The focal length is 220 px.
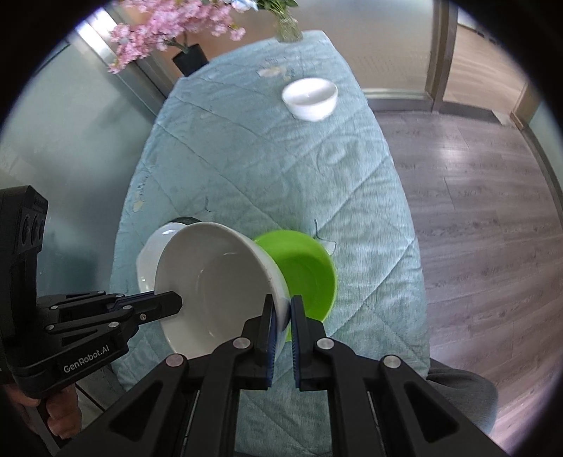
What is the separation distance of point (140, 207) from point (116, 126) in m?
0.65

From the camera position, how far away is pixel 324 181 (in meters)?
0.30

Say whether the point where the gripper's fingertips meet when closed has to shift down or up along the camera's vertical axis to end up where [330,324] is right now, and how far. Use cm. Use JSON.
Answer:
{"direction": "down", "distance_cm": 5.9}

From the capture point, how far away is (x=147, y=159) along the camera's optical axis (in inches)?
17.85

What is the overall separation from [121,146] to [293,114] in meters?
0.86

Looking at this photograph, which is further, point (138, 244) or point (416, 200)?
point (416, 200)

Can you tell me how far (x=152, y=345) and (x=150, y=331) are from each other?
0.02 m

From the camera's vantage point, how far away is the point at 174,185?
388 mm

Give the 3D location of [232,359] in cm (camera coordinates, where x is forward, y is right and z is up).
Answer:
(6.4, -1.7, -3.9)

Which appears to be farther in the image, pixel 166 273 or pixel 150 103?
pixel 150 103

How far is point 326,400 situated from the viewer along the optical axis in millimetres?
208

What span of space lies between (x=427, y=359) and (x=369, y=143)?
31.8 centimetres

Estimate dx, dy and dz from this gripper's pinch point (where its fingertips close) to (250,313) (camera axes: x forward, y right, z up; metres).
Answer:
(0.014, -0.024, -0.013)

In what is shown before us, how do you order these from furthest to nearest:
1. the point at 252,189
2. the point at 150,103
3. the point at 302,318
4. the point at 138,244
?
1. the point at 150,103
2. the point at 138,244
3. the point at 252,189
4. the point at 302,318

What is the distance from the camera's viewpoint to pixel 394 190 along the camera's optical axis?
0.862 feet

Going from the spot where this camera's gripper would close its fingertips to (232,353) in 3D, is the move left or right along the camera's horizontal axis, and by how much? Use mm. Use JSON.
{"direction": "left", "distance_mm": 19}

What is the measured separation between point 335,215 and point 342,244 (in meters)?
0.04

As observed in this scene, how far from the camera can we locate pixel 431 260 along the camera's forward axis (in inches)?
25.03

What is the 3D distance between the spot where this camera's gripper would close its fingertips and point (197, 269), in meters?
0.07

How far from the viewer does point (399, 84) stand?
2.571ft

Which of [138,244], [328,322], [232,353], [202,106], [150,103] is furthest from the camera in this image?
[150,103]

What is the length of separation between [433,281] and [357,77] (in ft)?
3.19

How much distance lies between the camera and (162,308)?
5.12 inches

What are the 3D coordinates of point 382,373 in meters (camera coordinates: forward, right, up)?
(0.056, 0.032, -0.043)

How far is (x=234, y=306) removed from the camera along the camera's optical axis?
0.488 feet

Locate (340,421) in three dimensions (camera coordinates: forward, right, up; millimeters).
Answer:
(40, 15, -46)

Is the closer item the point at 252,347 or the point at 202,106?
the point at 252,347
